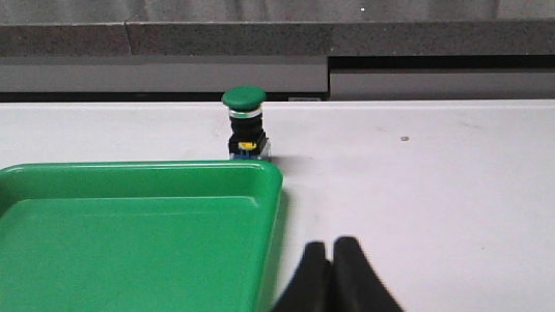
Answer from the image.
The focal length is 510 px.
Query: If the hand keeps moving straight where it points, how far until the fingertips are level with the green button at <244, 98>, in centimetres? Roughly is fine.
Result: I'd say 32 cm.
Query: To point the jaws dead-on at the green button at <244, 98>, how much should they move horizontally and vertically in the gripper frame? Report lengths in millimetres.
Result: Shift 77 mm to the left and 50 mm down.
